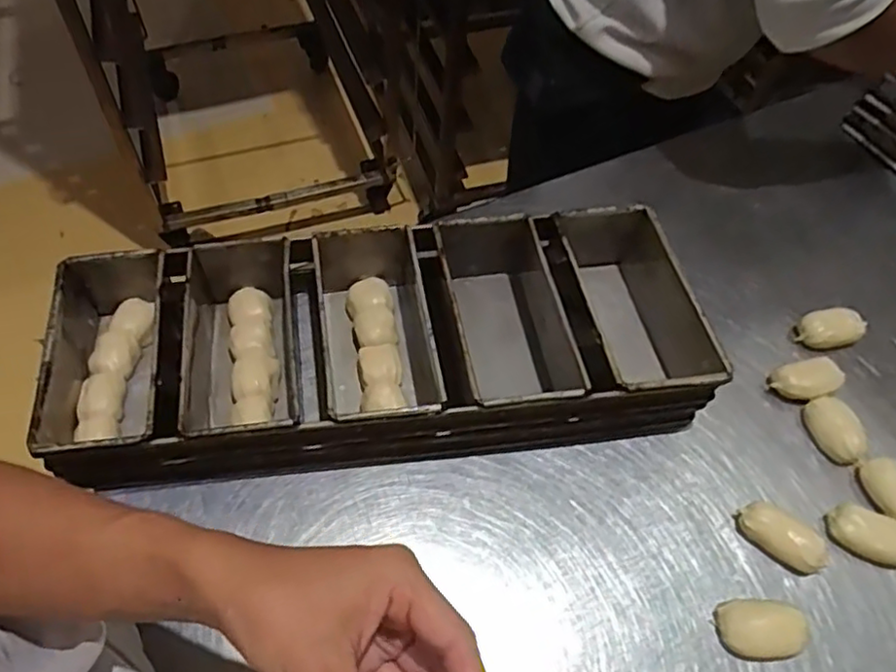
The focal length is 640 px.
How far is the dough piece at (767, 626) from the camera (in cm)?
50.4
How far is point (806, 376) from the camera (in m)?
0.607
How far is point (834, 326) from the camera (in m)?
0.641
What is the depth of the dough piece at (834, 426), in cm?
59.6
